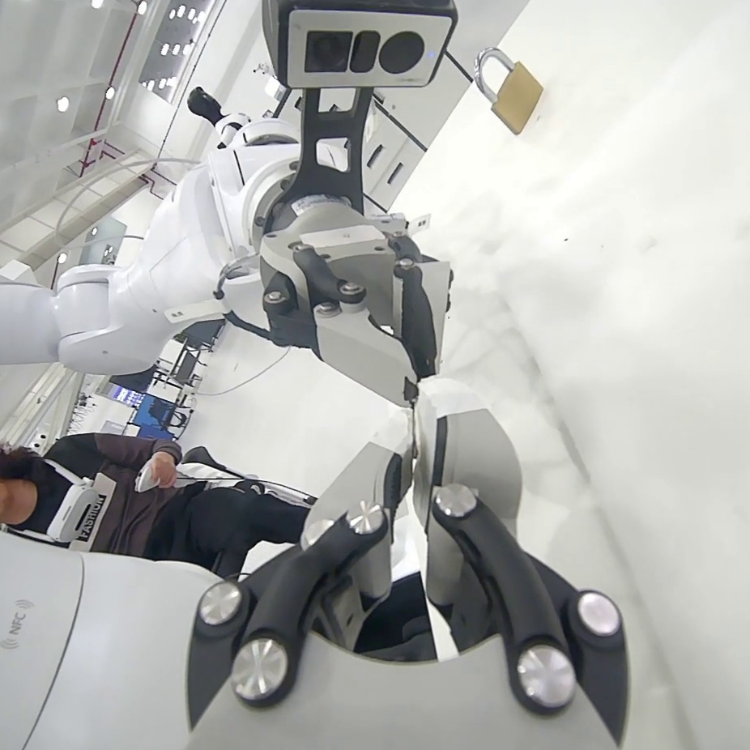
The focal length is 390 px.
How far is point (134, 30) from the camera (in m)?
4.038
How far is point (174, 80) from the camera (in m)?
4.565
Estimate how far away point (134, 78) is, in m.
4.402
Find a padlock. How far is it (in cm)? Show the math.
Location: (517, 96)
Opposite edges: (490, 102), (525, 67)
Apparent size = √((525 - 490)² + (102 - 67)²) = 49 px
Real size ≈ 4.0 cm
Depth = focal length · real size / apparent size = 390 · 4.0 / 49 = 31.8 cm
